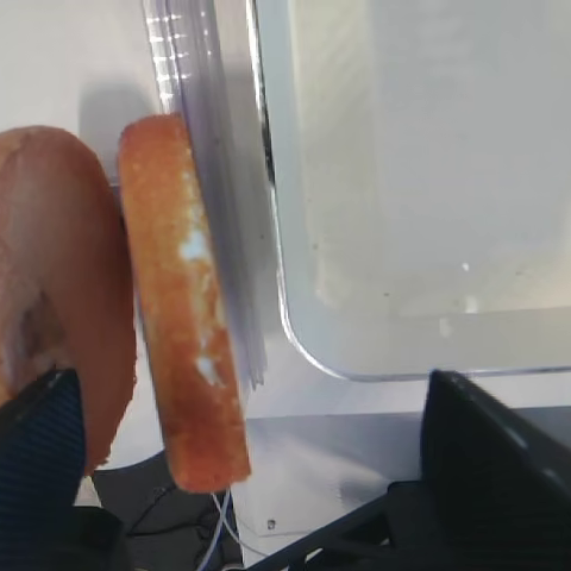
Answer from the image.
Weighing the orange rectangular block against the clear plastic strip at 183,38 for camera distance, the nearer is the orange rectangular block.
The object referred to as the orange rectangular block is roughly 8.3 cm long.
